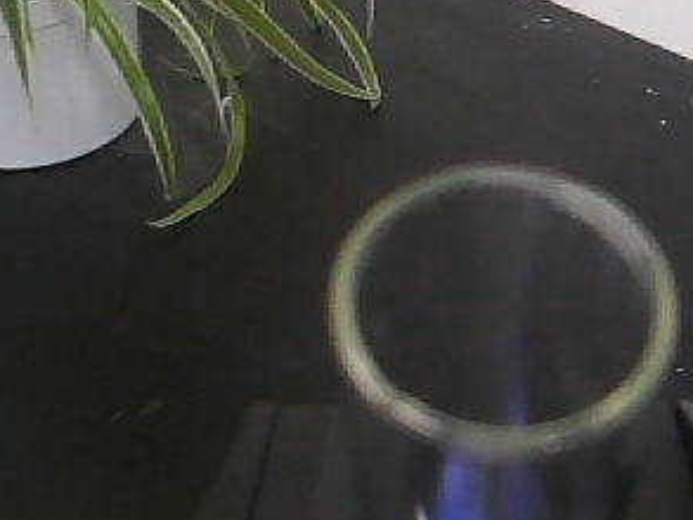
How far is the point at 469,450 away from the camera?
78mm

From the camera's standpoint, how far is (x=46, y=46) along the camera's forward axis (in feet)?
2.413

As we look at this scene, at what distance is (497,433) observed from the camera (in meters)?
0.079

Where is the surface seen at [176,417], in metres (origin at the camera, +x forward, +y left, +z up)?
(0.621, 0.085, -0.079)

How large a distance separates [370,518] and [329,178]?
68.5cm

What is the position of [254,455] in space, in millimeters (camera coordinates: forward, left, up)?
(113, 8, -18)

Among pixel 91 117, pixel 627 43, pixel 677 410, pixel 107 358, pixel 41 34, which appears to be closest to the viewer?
pixel 677 410

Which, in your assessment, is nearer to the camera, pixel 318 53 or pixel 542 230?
pixel 542 230

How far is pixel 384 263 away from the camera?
0.095 m

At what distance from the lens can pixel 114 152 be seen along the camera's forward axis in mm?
807

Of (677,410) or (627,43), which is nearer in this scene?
(677,410)

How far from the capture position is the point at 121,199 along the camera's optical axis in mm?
765

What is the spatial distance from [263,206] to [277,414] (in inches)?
25.14

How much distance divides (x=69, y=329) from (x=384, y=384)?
24.17 inches

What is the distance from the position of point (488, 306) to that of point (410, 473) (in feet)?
0.074

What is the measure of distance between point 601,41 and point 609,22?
28mm

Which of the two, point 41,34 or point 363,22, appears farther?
point 363,22

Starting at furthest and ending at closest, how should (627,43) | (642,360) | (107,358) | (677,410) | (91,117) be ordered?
(627,43)
(91,117)
(107,358)
(677,410)
(642,360)

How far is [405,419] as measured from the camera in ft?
0.262

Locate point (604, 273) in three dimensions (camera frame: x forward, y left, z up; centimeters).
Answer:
(9.5, -2.1, -0.1)

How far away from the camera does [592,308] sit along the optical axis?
95mm

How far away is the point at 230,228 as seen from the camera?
739 millimetres

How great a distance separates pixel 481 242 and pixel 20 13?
1.673ft
